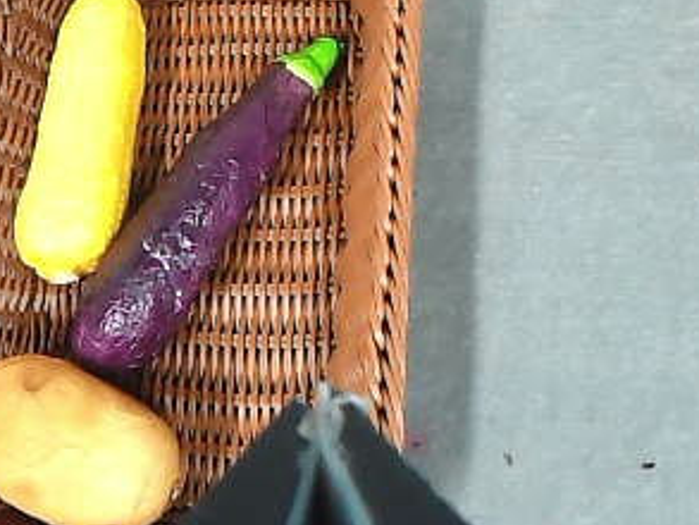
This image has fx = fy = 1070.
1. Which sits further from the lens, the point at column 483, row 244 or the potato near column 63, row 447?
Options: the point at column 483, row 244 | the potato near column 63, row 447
the point at column 483, row 244
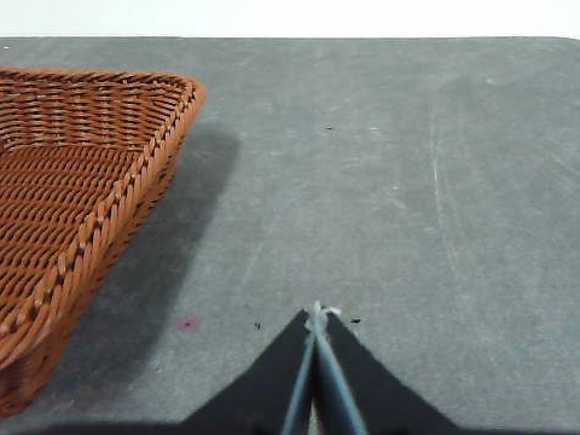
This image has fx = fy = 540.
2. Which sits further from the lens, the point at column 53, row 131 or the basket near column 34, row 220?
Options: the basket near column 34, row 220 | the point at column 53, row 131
the point at column 53, row 131
